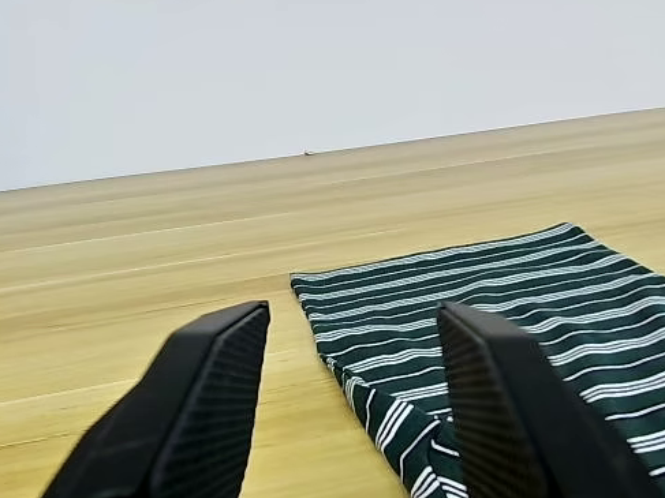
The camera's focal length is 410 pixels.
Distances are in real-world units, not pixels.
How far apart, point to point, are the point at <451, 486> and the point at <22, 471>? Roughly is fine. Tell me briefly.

Roughly 0.22 meters in a straight line.

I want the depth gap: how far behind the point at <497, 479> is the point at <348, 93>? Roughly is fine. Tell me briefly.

Estimated 0.71 meters.

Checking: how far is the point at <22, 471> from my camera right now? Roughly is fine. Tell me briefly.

About 0.22 meters from the camera.

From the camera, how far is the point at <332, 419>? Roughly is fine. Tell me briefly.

The camera is 0.23 meters from the point at <332, 419>.

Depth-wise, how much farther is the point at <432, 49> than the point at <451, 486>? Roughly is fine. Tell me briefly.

0.59 meters, approximately.

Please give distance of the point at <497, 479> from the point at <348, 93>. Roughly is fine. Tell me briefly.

Roughly 0.78 meters in a straight line.

